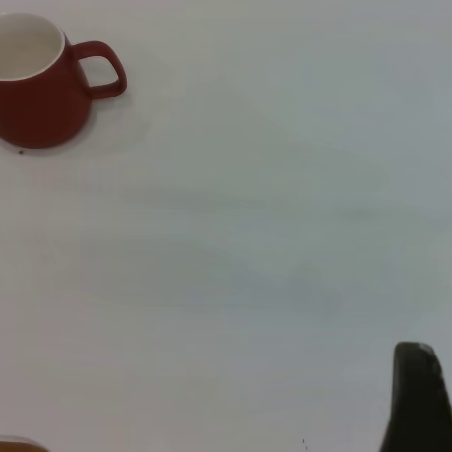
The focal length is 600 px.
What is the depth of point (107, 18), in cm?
63.2
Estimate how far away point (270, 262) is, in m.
0.51
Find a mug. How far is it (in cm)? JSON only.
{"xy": [46, 95], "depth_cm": 48.6}
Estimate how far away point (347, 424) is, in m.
0.45
